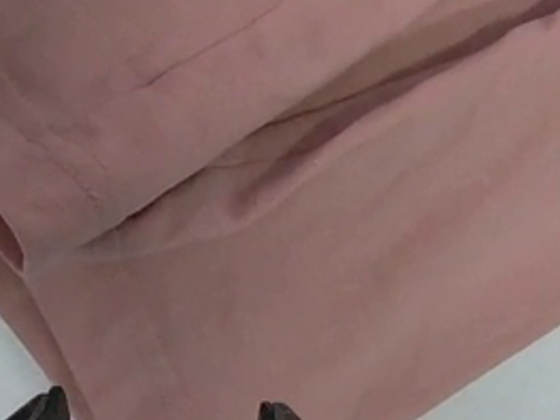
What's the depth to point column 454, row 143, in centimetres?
24.6 centimetres
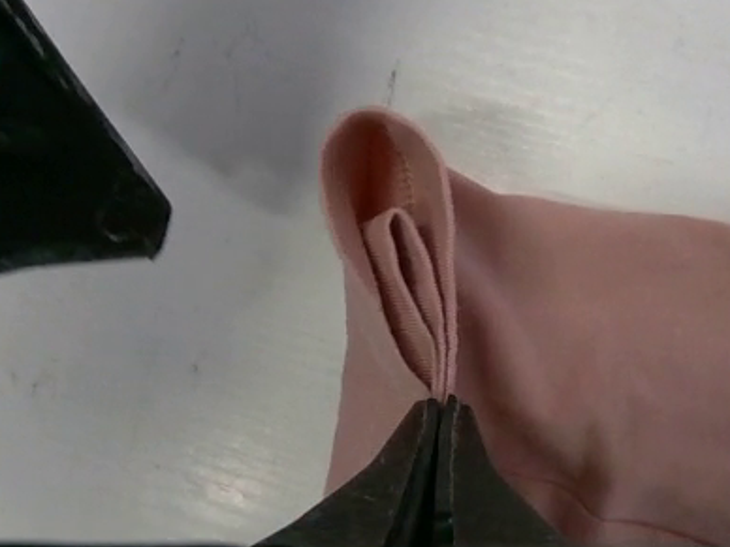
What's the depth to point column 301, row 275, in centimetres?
21.0 centimetres
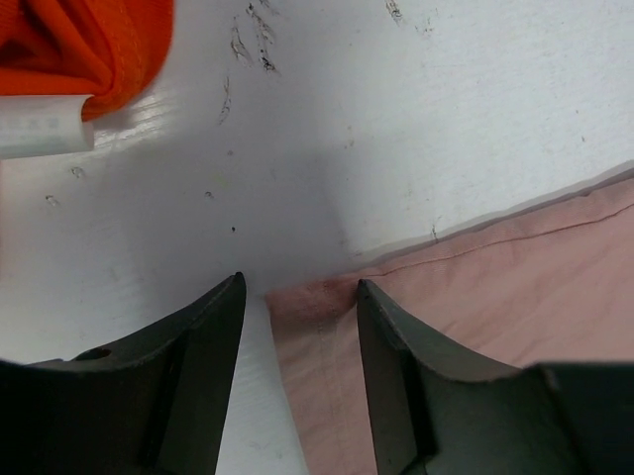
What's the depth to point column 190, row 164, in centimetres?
13.1 centimetres
